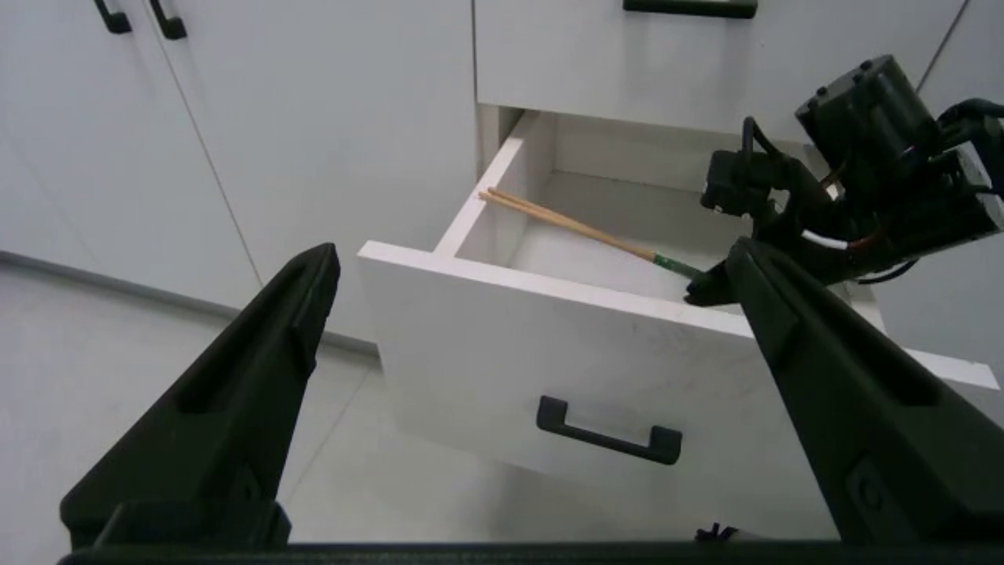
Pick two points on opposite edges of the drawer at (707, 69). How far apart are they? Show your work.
Physical span ≈ 37.2 cm
Edges: (477, 69), (926, 69)
Span in pixels = 926 - 477 = 449 px
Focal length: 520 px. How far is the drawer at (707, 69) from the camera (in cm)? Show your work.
Depth = focal length * physical span / span in pixels = 520 * 37.2 / 449 = 43.1 cm
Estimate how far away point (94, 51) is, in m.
0.621
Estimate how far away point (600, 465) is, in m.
0.409
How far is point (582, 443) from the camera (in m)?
0.398
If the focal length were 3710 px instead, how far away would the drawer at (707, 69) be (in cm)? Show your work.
Depth = focal length * physical span / span in pixels = 3710 * 37.2 / 449 = 307.4 cm
